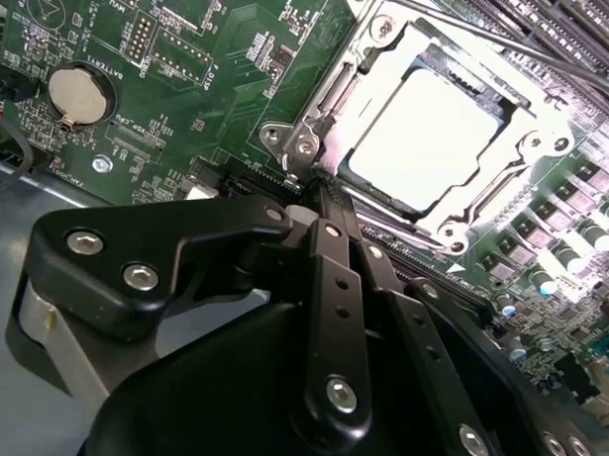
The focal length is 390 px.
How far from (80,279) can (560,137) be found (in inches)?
6.49

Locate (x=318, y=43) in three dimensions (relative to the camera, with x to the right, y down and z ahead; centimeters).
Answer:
(0.5, -6.3, 13.2)

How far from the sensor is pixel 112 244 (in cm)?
7.7

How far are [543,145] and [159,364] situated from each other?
0.483 feet

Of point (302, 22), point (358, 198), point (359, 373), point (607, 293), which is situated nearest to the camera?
point (359, 373)

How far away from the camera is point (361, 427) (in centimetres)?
6.1

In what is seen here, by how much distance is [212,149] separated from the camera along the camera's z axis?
153 mm

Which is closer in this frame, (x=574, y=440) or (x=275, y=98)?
(x=574, y=440)

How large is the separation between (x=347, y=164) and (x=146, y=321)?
0.326 ft

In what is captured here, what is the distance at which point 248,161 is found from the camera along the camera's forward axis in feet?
0.511

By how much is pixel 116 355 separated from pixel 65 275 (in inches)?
0.66

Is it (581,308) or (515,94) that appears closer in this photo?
(515,94)

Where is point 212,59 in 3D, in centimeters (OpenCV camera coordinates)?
(-3.2, -5.9, 13.6)

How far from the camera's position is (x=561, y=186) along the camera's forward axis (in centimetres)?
15.9

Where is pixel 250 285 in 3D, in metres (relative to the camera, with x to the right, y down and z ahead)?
(-0.016, 0.016, 0.112)

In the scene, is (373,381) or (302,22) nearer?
(373,381)

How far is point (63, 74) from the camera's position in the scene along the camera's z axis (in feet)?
0.437

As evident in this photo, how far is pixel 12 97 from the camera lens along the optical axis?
13.2 centimetres

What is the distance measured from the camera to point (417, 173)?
14.9 centimetres

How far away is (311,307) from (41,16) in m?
0.134

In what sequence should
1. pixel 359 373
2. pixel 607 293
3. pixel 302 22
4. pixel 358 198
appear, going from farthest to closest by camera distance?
pixel 607 293, pixel 358 198, pixel 302 22, pixel 359 373

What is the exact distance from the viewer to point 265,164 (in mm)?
156

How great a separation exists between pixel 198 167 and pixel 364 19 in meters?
0.080
